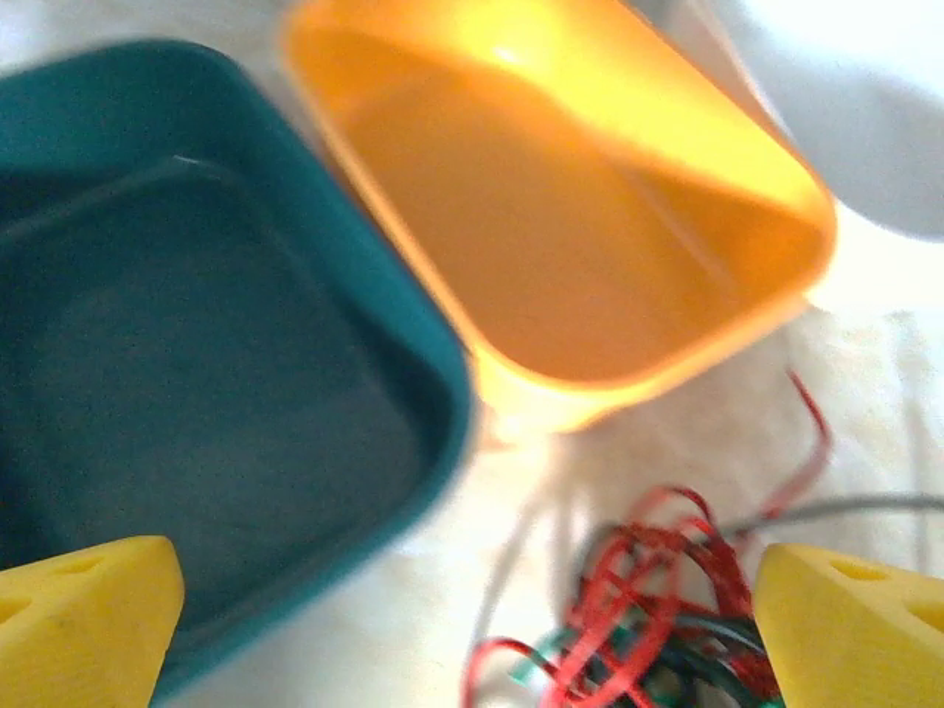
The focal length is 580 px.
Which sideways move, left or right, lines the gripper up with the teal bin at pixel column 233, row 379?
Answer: left
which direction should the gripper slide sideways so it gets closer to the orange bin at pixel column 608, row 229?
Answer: right
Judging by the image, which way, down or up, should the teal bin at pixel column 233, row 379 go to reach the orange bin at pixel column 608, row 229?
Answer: up
